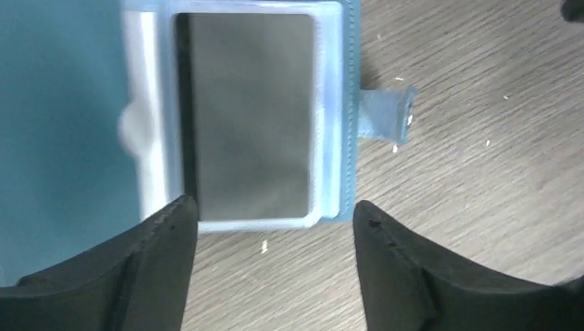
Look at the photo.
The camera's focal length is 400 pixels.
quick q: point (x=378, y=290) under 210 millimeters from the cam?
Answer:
yes
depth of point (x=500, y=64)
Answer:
194 millimeters
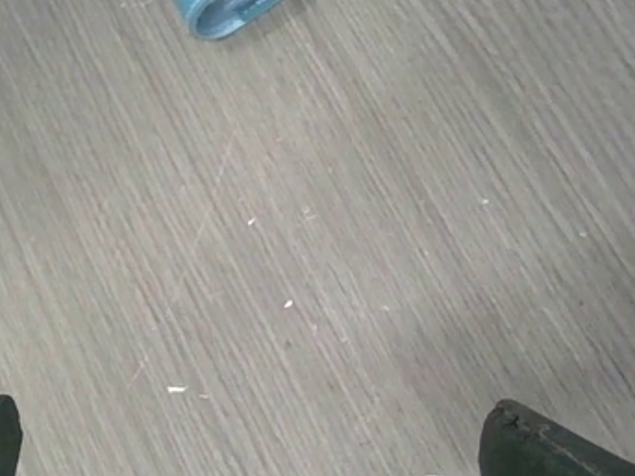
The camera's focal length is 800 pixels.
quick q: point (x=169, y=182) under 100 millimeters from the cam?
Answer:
no
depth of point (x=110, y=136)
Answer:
328 millimeters
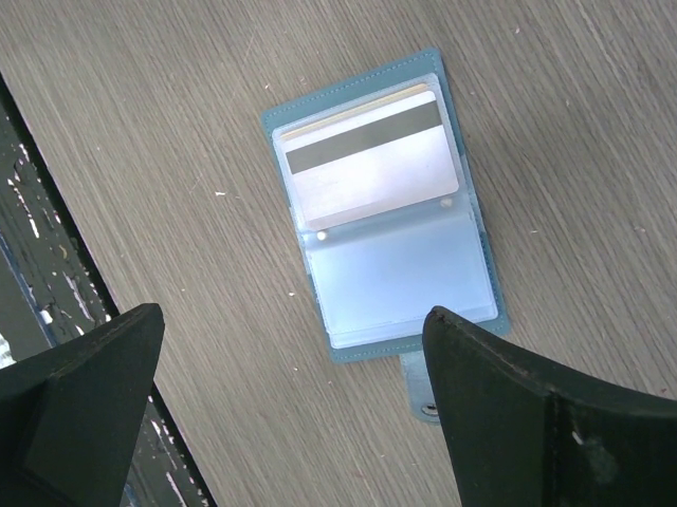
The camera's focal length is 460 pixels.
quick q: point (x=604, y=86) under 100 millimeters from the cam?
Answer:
no
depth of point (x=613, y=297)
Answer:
247 millimeters
